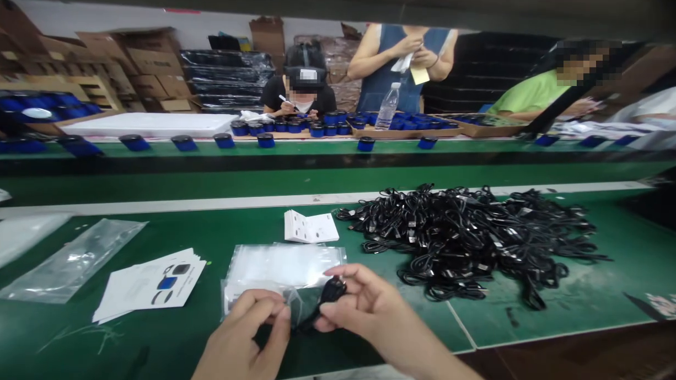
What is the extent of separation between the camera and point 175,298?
20.9cm

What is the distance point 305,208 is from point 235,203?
0.152 m

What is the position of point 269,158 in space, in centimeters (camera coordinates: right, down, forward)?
(-36.5, -22.1, 89.7)

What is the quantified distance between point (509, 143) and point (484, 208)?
87.7 cm

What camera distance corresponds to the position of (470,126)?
0.817 metres

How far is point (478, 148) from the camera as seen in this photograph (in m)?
0.866

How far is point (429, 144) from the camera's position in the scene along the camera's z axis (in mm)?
741

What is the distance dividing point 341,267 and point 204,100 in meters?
3.088

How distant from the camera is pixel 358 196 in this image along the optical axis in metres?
0.429

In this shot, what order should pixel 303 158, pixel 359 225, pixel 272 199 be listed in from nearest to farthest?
1. pixel 359 225
2. pixel 272 199
3. pixel 303 158

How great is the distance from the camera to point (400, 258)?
0.311m

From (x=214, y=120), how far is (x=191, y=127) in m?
0.113

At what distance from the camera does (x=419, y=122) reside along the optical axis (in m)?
0.823

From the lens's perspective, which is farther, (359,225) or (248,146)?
(248,146)

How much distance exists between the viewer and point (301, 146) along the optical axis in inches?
25.93

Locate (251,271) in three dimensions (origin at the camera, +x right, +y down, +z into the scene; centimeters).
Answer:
(-12.8, 15.9, 24.2)

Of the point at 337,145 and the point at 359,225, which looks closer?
the point at 359,225

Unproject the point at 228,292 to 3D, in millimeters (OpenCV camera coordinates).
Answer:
(-142, 177, 210)

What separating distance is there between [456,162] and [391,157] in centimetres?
43.3

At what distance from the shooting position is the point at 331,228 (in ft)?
1.083

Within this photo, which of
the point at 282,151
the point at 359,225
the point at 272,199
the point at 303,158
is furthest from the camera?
the point at 303,158

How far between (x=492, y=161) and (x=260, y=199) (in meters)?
1.382
